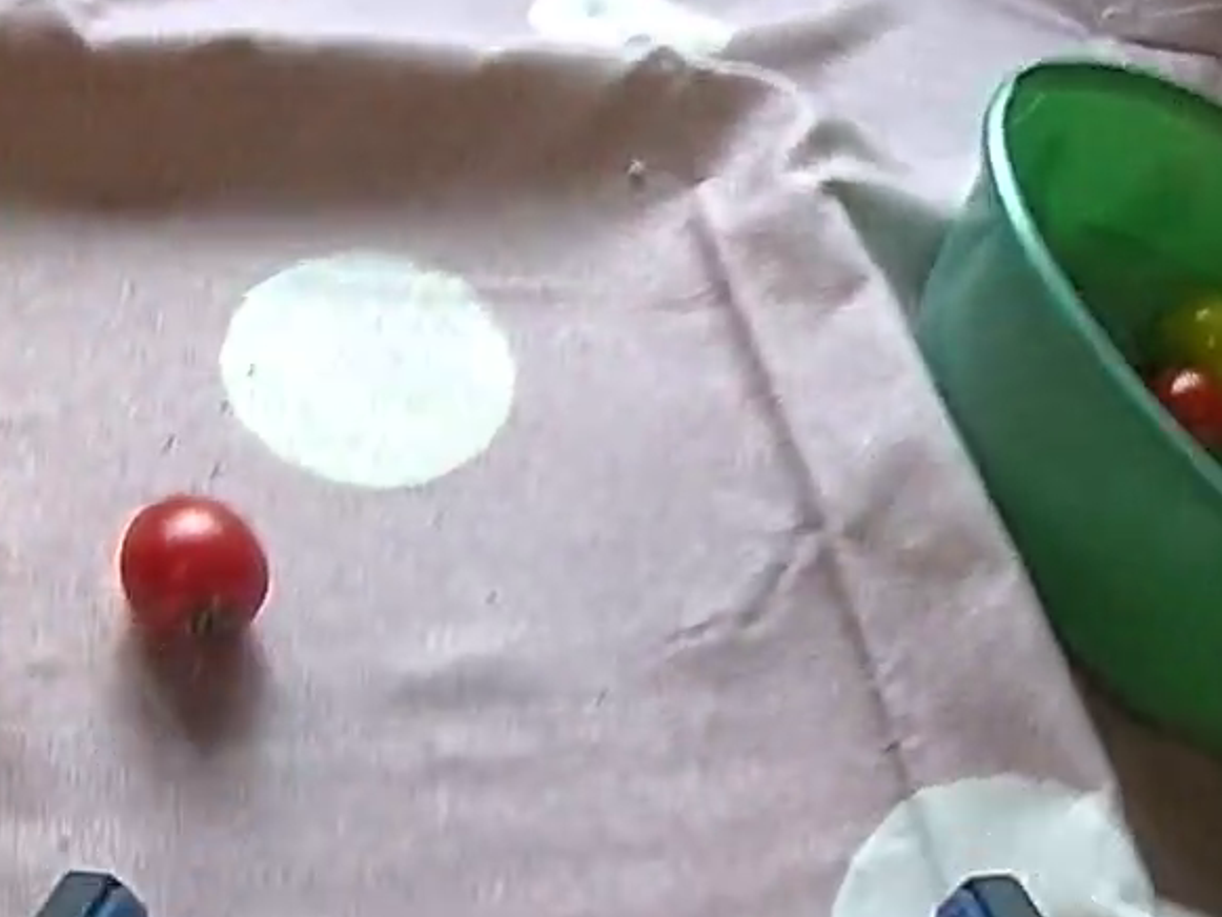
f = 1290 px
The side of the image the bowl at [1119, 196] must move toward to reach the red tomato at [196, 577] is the left.
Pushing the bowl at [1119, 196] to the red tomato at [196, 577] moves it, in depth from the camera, closer
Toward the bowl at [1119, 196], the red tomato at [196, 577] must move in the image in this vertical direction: up.
